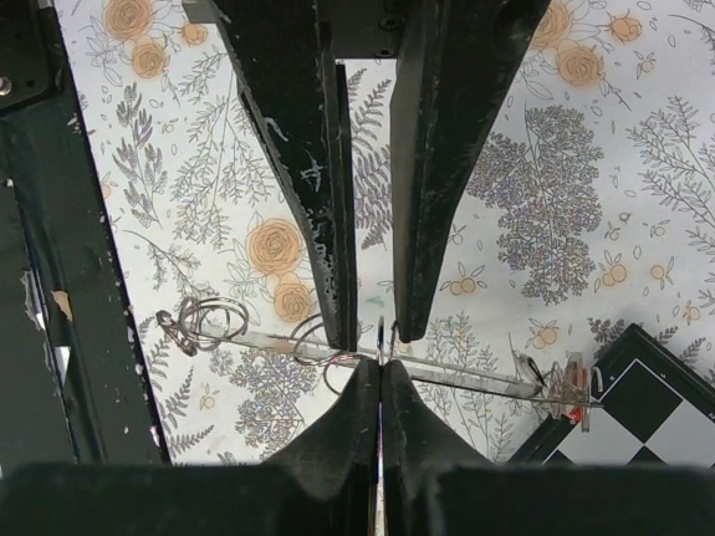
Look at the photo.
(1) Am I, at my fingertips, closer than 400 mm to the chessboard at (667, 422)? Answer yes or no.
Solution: Yes
